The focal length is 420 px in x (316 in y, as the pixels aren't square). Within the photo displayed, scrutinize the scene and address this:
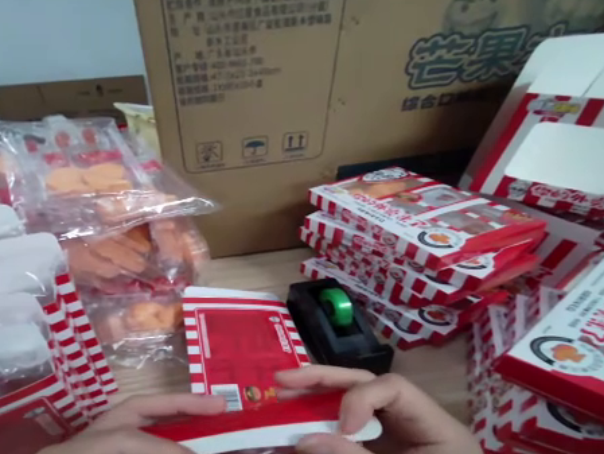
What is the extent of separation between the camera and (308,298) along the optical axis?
0.487m

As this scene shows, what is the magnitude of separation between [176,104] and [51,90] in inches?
70.98

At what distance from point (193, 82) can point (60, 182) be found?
7.77 inches

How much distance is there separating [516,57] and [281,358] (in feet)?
1.751

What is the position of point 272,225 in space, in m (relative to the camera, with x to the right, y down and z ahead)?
(-0.046, -0.001, 0.660)

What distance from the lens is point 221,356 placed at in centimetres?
40.4

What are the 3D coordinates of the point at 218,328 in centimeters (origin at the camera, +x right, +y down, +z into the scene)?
(-8.8, 14.4, 43.6)

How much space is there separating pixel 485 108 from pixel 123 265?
0.522 m

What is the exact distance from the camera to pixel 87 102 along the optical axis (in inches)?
73.20

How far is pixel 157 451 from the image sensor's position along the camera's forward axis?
0.149 meters

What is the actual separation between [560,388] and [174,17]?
49.6 cm

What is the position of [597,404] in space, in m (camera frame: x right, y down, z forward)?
(0.167, 0.138, 0.278)

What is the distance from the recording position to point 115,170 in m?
0.445

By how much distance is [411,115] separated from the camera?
60.7 centimetres

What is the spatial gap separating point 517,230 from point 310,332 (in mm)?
235

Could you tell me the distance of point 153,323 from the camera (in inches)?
17.67

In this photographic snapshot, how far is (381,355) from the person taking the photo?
0.423 metres

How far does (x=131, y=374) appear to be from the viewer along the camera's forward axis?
0.406 meters
